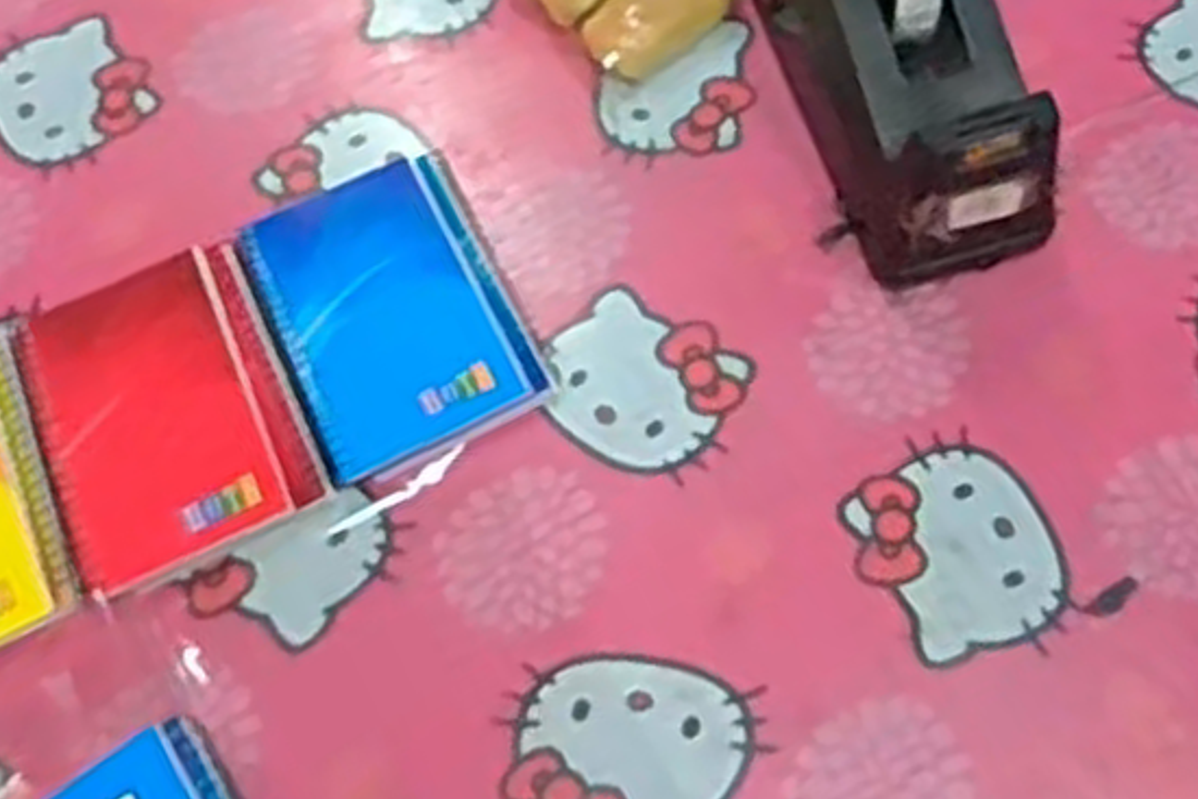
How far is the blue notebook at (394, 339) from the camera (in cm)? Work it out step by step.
Opposite edges: (329, 187), (450, 446)
Physical size ≈ 12.0 cm
Apparent size = √((450 − 329)² + (446 − 187)²) = 286 px
Focal length ≈ 1500 px
Distance = focal length × physical size / apparent size = 1500 × 12.0 / 286 = 62.9 cm
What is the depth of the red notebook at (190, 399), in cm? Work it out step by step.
Opposite edges: (98, 290), (211, 556)
Physical size ≈ 11.8 cm
Apparent size = √((211 − 98)² + (556 − 290)²) = 289 px
Distance = focal length × physical size / apparent size = 1500 × 11.8 / 289 = 61.2 cm
